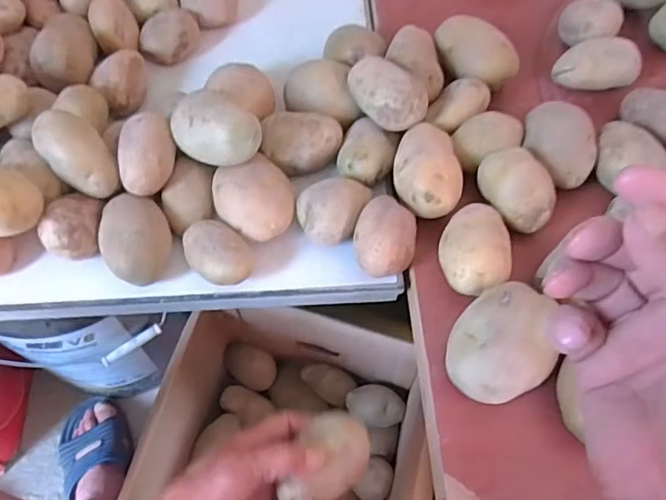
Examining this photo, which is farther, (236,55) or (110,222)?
(236,55)

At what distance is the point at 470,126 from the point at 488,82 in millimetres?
62

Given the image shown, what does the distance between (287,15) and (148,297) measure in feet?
1.241

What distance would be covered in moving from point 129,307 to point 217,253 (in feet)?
0.317

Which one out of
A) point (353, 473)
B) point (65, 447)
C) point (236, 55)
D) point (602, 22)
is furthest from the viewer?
point (65, 447)

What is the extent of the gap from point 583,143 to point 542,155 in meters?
0.035

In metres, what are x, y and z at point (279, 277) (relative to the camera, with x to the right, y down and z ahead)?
(-0.047, 0.025, 0.480)

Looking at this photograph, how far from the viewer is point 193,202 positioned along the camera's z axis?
492 mm

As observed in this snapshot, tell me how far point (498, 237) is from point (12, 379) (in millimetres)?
694

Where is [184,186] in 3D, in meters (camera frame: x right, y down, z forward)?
(-0.131, -0.054, 0.492)

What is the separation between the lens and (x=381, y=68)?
498 mm

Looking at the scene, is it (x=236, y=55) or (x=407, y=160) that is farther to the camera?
(x=236, y=55)

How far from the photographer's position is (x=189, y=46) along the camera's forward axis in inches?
23.95

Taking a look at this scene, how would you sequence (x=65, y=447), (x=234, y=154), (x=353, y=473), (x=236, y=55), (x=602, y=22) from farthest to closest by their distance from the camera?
(x=65, y=447) → (x=236, y=55) → (x=602, y=22) → (x=234, y=154) → (x=353, y=473)

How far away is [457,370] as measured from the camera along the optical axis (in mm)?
391

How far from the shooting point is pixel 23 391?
2.600ft

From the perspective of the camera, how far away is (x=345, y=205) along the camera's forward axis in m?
0.464

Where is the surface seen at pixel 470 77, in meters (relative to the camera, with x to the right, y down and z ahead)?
(0.124, -0.155, 0.532)

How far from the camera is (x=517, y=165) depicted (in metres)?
0.463

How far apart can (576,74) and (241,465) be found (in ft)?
1.541

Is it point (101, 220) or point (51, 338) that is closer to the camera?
point (101, 220)

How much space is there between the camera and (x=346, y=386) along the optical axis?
2.316 feet

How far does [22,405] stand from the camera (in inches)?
31.42
